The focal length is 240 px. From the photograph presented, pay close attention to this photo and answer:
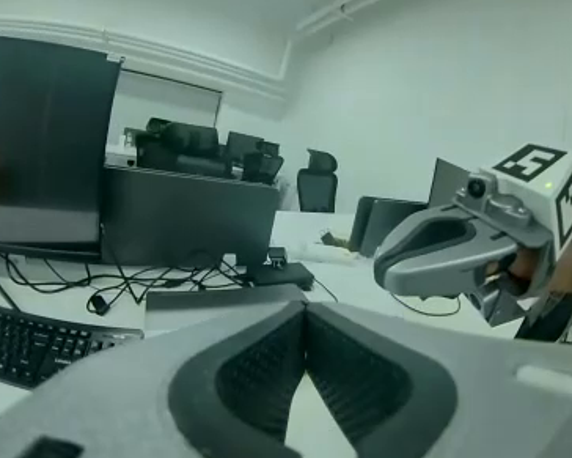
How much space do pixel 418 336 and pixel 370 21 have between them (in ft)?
10.363

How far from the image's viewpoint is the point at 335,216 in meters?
1.560

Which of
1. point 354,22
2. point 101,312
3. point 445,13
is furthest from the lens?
point 354,22

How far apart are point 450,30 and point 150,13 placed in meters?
3.348

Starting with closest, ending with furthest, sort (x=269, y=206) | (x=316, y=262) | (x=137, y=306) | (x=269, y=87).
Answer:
(x=137, y=306) < (x=269, y=206) < (x=316, y=262) < (x=269, y=87)

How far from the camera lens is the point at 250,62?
2.732 meters

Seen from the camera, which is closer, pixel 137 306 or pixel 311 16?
pixel 137 306

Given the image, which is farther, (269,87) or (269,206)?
(269,87)

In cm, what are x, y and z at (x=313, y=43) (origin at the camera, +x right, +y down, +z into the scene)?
(37.9, -273.9, 284.6)

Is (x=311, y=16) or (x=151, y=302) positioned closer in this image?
(x=151, y=302)

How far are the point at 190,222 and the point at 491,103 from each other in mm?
1945

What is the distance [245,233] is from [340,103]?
2.438 metres

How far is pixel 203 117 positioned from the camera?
3230 millimetres

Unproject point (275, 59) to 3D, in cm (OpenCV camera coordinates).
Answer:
(-17.9, -239.2, 283.7)

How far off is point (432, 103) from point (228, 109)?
2.824 m

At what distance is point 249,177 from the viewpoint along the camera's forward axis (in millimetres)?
2869

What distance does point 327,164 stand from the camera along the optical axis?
69.80 inches

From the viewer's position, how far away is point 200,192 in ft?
1.819

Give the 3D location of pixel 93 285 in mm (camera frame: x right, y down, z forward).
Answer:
(-430, 141, 464)

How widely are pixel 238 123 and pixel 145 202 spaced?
3.291 metres

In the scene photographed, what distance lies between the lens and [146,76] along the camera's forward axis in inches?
105.76

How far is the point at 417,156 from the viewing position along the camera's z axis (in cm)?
172.5

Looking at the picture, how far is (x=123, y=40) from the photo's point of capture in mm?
1958
